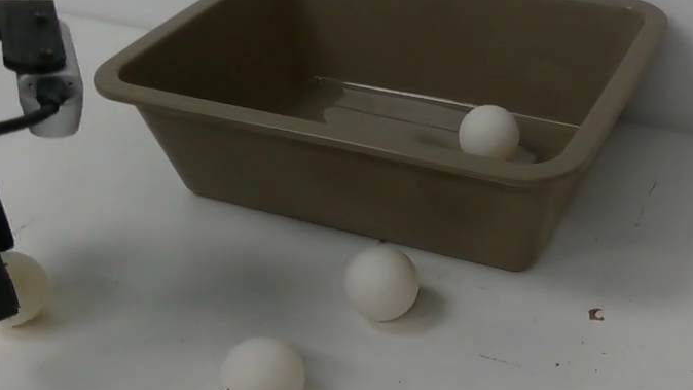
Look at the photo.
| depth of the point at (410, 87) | 717 mm |
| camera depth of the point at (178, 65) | 639 mm |
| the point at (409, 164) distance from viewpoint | 489 mm |
